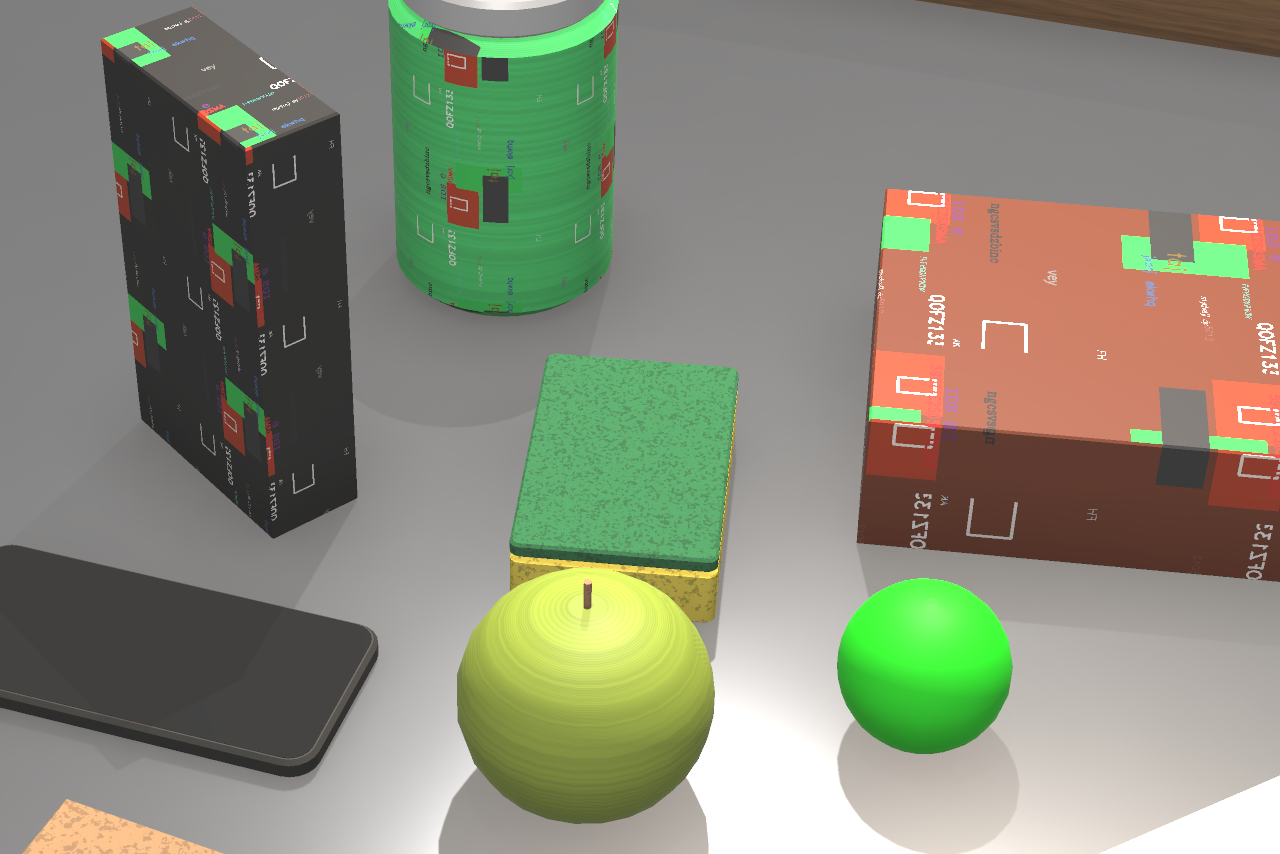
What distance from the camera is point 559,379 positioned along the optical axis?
101.7cm

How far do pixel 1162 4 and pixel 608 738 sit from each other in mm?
573

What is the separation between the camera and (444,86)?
1031 mm

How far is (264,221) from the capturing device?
2.979 feet

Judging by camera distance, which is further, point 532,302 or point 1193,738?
point 532,302

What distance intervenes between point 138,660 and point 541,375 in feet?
0.705

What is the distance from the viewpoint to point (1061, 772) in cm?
91.0

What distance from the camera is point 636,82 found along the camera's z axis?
1238 mm

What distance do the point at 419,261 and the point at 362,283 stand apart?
3.3cm

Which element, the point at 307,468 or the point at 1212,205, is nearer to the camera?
the point at 307,468

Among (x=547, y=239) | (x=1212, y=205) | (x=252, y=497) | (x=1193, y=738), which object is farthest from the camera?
(x=1212, y=205)

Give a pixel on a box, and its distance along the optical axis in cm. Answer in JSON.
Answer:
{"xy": [235, 266], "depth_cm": 92.5}

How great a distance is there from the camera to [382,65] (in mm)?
1243

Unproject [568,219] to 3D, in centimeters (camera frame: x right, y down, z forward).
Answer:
(-2.8, -8.0, 107.3)

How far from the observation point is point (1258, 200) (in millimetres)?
1177

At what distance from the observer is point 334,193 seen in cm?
92.3

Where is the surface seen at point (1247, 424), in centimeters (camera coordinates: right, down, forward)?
(21.0, -0.1, 96.4)

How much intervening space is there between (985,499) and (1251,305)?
0.131 metres
